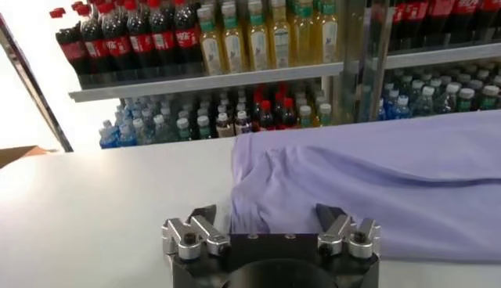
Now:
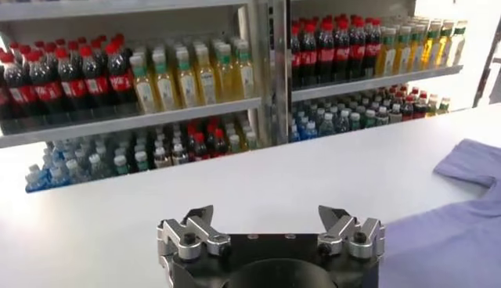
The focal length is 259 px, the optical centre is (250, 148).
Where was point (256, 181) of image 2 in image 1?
[348, 173]
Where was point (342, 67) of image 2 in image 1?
[462, 25]
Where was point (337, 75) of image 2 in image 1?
[452, 36]
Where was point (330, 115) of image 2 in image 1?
[431, 90]
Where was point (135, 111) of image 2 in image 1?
[200, 71]
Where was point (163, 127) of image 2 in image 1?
[228, 91]
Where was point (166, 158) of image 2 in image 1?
[228, 125]
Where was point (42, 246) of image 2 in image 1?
[72, 221]
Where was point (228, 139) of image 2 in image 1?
[298, 110]
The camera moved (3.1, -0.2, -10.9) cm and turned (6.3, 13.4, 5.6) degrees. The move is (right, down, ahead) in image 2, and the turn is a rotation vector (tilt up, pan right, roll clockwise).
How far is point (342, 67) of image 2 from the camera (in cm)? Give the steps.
Same point in image 1: (462, 25)
Lens distortion: small
Without the rotation = (462, 25) rotated by (-6.3, -13.4, -5.6) degrees = (361, 58)
Disparity in x = 361 - 342 = 19 px
Pixels from centre = 361 - 250 = 111 px
Depth = (focal length × move right - pixels from centre × move ahead) / disparity = (259 × 3.1 - 111 × (-10.9)) / 19 = (802.9 - (-1209.9)) / 19 = 2012.8 / 19 = 105.9 cm
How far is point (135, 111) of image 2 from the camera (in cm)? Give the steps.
Same point in image 1: (200, 71)
Lens distortion: small
Without the rotation = (200, 71) rotated by (-6.3, -13.4, -5.6) degrees = (129, 105)
Disparity in x = 129 - 135 = -6 px, too small to triangulate
Depth by eye ≈ 90.1 cm
